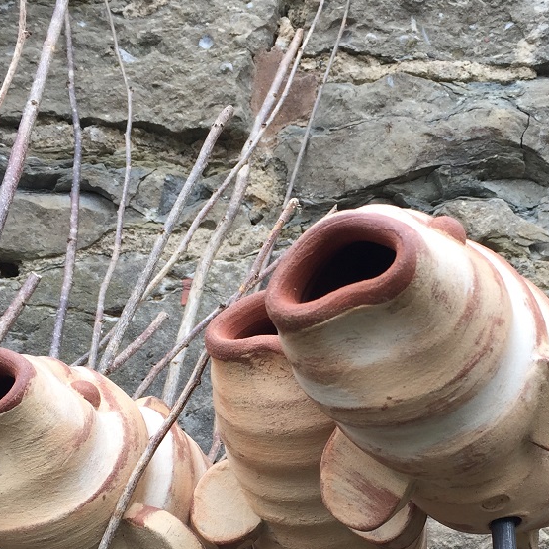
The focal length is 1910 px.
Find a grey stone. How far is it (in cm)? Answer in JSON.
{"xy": [478, 141], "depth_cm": 159.9}
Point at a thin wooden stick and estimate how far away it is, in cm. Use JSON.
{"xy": [73, 195], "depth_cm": 153.0}
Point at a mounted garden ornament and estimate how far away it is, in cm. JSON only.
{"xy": [299, 512], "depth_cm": 113.5}
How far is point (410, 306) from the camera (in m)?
0.992
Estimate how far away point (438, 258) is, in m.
1.002
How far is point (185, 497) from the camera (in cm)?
118.6
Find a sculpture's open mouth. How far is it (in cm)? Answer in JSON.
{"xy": [342, 269], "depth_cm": 106.9}
